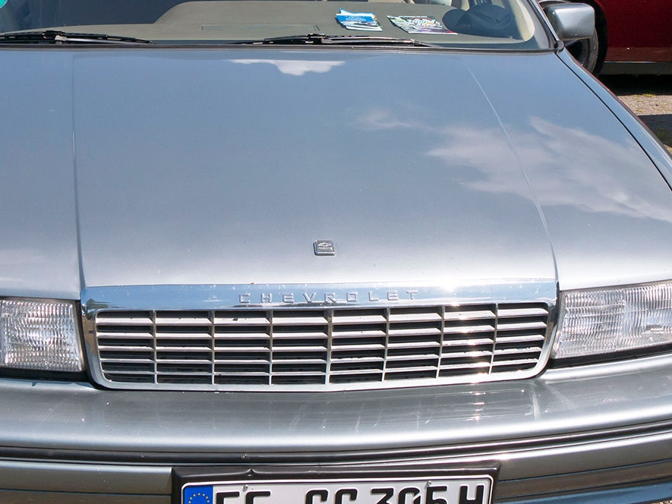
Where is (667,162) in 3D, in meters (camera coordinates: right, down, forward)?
(0.78, -0.21, 2.43)

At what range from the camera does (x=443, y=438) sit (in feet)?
6.25

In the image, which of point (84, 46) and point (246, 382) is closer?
point (246, 382)

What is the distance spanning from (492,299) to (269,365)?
1.45ft

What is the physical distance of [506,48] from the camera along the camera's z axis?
2982 mm

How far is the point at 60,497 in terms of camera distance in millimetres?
1870

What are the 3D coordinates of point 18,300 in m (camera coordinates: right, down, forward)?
(-0.60, 0.09, 1.90)

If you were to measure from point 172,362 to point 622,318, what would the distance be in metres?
0.90

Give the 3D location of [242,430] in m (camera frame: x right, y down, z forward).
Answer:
(-0.17, 0.33, 1.87)

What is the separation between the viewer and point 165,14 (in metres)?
2.99

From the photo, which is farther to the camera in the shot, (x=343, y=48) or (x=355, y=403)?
(x=343, y=48)

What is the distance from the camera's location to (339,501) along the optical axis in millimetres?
1907

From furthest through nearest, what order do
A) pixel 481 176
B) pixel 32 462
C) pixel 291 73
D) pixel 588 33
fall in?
pixel 588 33 → pixel 291 73 → pixel 481 176 → pixel 32 462

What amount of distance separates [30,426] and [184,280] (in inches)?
15.0

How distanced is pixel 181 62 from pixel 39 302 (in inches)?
39.6

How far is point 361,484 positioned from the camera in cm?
190

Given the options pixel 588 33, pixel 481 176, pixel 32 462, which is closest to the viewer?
pixel 32 462

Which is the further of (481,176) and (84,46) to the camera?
(84,46)

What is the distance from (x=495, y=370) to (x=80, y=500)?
0.82 meters

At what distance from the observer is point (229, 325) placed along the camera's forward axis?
189 centimetres

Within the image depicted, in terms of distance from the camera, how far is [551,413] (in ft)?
6.45

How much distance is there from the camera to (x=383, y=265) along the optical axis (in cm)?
195

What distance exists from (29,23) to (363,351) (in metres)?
1.58
